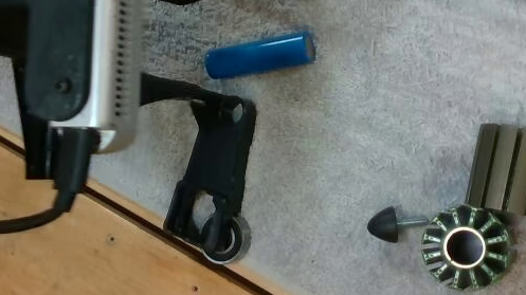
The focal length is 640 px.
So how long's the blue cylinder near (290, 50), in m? 0.067m.
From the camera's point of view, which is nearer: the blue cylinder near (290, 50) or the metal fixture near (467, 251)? The metal fixture, I think.
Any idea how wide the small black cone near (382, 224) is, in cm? It's about 1.7cm across.
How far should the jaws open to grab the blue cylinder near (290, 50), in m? Close to 0.018m.
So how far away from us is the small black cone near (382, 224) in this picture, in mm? Maybe 339mm.
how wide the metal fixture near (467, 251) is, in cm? About 4.0cm across.
